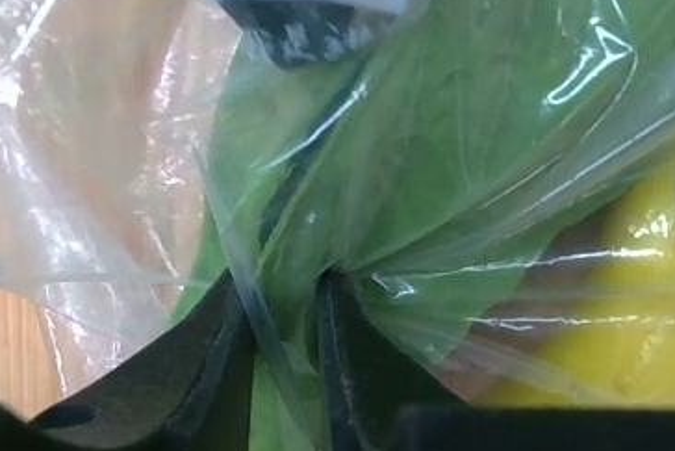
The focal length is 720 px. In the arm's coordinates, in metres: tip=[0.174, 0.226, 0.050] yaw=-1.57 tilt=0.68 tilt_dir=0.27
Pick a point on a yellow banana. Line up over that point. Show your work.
Yellow banana: at (661, 335)
Spot straight below the gripper: (287, 284)
Gap right in the picture: about 0.081 m
Gap up in the picture: about -0.017 m
Picture right, in the arm's axes = (cos(yaw), sin(yaw)) = (cos(-1.57), sin(-1.57)) = (0.001, -1.000)
Picture up, in the arm's axes = (-sin(yaw), cos(yaw)) = (1.000, 0.001)
Move = gap right * picture right + gap up * picture up = 0.081 * (0.001, -1.000) + (-0.017) * (1.000, 0.001) = (-0.017, -0.081) m
New position = tip + move = (0.174, 0.226) + (-0.017, -0.081) = (0.157, 0.145) m
Length of the move = sqrt((-0.017)^2 + (-0.081)^2) = 0.083 m
Lined up before the move (within 0.02 m)? 0.083 >= 0.02, so no
